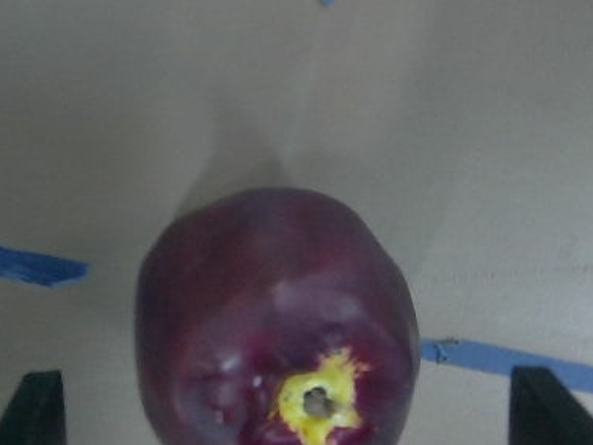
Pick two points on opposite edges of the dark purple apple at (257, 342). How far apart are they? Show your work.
Physical size ≈ 6.9 cm
Edge pixels: (137, 342), (418, 342)
Apparent size = 418 − 137 = 281 px
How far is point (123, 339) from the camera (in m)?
0.23
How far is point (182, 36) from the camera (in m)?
0.21
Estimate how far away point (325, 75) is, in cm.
22.1
